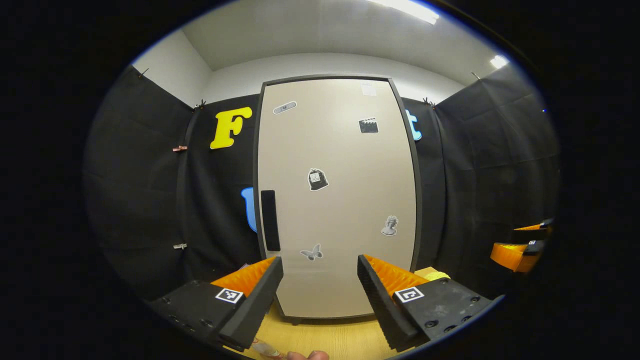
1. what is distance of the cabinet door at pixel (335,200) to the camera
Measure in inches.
Roughly 13 inches.
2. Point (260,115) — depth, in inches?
Depth: 15 inches.
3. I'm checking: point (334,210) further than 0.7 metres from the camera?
No.
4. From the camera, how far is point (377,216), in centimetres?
Depth: 33 centimetres.
